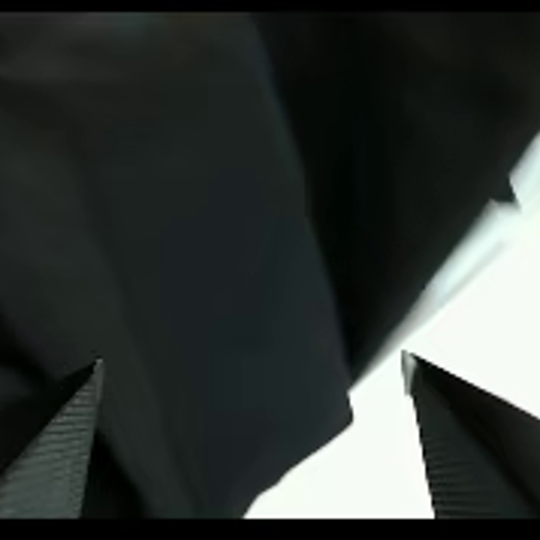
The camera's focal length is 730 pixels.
Input: is the camera less than 70 cm away from the spot at pixel 375,484
Output: Yes.
Input: Estimate how far from the lens the spot at pixel 426,351 is. In cm, please.
Output: 45.5
Input: Depth reading at the spot at pixel 466,339, in cm?
Output: 47.0
Input: How much distance separates the camera from the spot at pixel 496,342, in cm?
Output: 48.2
Input: Find the distance between the spot at pixel 520,351 and the camera. In cm, please.
Output: 49.1
Input: How far into the scene is the spot at pixel 369,420, counting from the camera, in cm?
Output: 43.9
Input: So how far away from us is the spot at pixel 447,321 in this picture, in cm?
Output: 46.1
